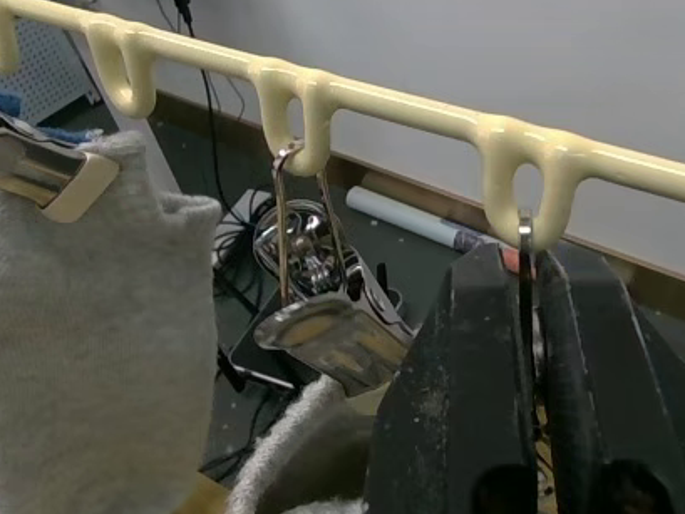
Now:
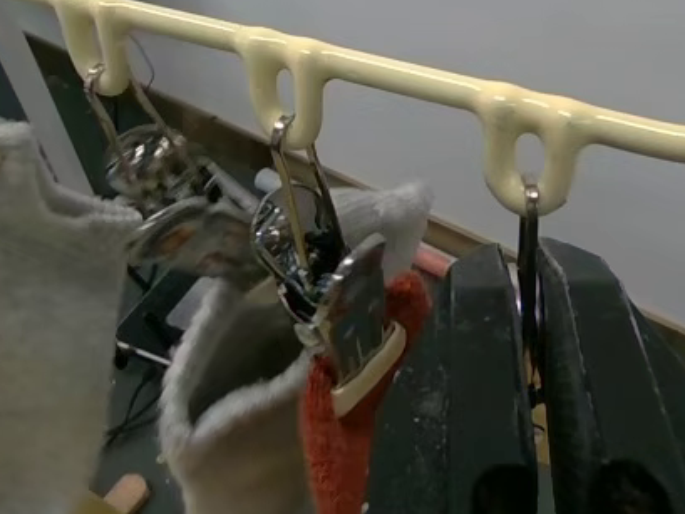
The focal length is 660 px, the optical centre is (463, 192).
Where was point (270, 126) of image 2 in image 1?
moved
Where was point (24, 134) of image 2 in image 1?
moved
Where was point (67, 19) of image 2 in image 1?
moved
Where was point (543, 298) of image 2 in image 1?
on the gripper
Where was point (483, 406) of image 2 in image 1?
on the gripper
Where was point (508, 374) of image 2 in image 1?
on the gripper
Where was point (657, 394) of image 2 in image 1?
on the gripper
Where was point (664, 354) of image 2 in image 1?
on the gripper
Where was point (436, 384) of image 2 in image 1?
on the gripper
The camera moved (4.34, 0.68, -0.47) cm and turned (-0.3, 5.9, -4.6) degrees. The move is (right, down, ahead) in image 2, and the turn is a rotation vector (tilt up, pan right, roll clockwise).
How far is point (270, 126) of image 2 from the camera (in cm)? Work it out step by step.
Match in image 1: it moved, so can't triangulate
Estimated depth ~ 12.6 cm
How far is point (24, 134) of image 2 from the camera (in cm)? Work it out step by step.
Match in image 1: it moved, so can't triangulate
Estimated depth ~ 17.7 cm
